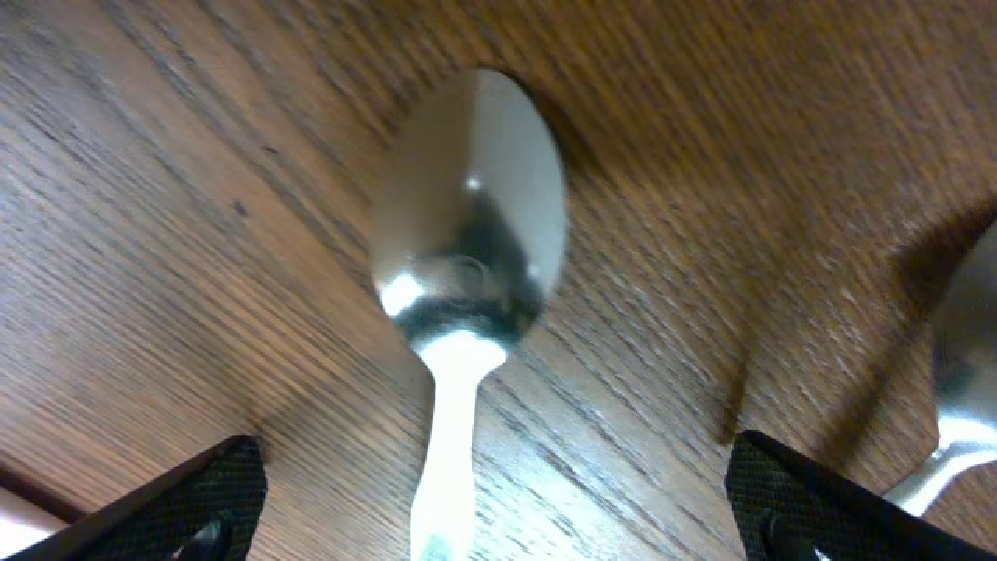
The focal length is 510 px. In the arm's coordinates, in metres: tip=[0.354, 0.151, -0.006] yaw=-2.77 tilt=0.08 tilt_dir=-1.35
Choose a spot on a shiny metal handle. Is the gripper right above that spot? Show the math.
Shiny metal handle: pixel (441, 527)
Spot straight below the gripper: (494, 443)
Gap right in the picture ≈ -0.011 m
Gap up in the picture ≈ -0.019 m
Picture right, in the arm's axes = (cos(yaw), sin(yaw)) = (cos(-2.77), sin(-2.77)) = (-0.932, -0.363)
Picture up, in the arm's axes = (-sin(yaw), cos(yaw)) = (0.363, -0.932)
Move = gap right · picture right + gap up · picture up = -0.011 · (-0.932, -0.363) + (-0.019) · (0.363, -0.932) = (0.003, 0.022) m
Target = tip + move = (0.354, 0.151) + (0.003, 0.022) = (0.357, 0.173) m
Length of the move = √(0.003² + 0.022²) = 0.022 m
Lined up (within 0.02 m)? 0.022 ≥ 0.02, so no
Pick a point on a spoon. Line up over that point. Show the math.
Spoon: pixel (469, 209)
Spot straight below the gripper: (494, 443)
Gap right in the picture ≈ -0.005 m
Gap up in the picture ≈ 0.048 m
Picture right, in the arm's axes = (cos(yaw), sin(yaw)) = (cos(-2.77), sin(-2.77)) = (-0.932, -0.363)
Picture up, in the arm's axes = (-sin(yaw), cos(yaw)) = (0.363, -0.932)
Move = gap right · picture right + gap up · picture up = -0.005 · (-0.932, -0.363) + 0.048 · (0.363, -0.932) = (0.022, -0.043) m
Target = tip + move = (0.354, 0.151) + (0.022, -0.043) = (0.376, 0.108) m
Length of the move = √(0.022² + (-0.043)²) = 0.048 m
Already lined up (within 0.02 m)? 0.048 ≥ 0.02, so no
